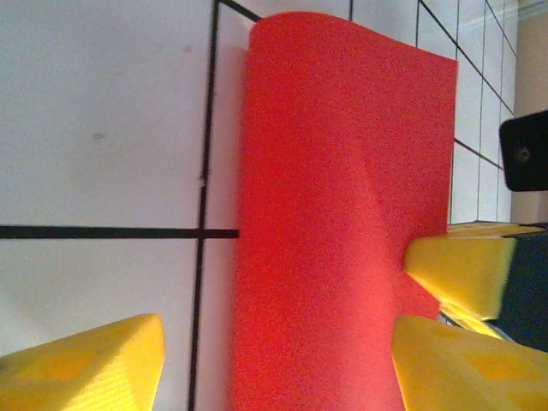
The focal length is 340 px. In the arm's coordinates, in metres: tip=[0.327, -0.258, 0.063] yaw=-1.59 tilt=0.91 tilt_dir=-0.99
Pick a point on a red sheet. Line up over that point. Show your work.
Red sheet: at (351, 106)
Where the gripper would land: (176, 296)
Gap right in the image ≈ 0.053 m
Gap up in the image ≈ 0.075 m
Image right, in the arm's axes = (cos(yaw), sin(yaw)) = (cos(-1.59), sin(-1.59)) = (-0.019, -1.000)
Image up, in the arm's axes = (-sin(yaw), cos(yaw)) = (1.000, -0.019)
Move = gap right × image right + gap up × image up = 0.053 × (-0.019, -1.000) + 0.075 × (1.000, -0.019) = (0.074, -0.054) m
Target = tip + move = (0.327, -0.258) + (0.074, -0.054) = (0.401, -0.312) m
Distance to move = √(0.074² + (-0.054)²) = 0.092 m
Already lined up (within 0.02 m)? 0.092 ≥ 0.02, so no
